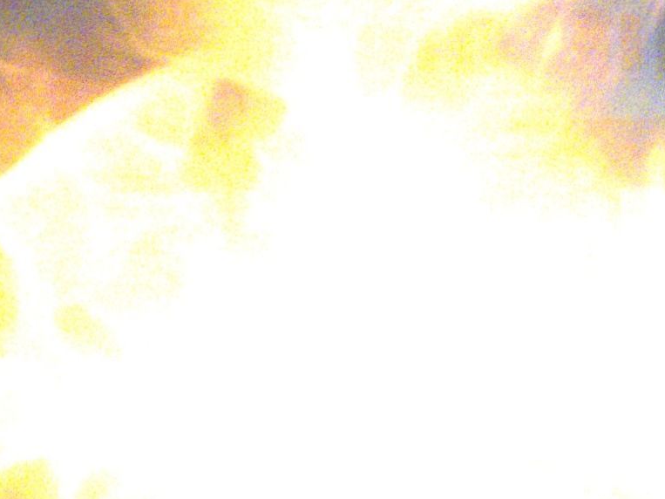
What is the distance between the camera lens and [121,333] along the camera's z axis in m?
57.2

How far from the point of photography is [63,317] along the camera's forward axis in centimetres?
5745

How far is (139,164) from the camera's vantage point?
61.8 m

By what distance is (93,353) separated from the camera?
47.6 m

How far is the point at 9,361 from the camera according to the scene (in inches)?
1865

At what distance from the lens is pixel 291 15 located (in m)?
62.5
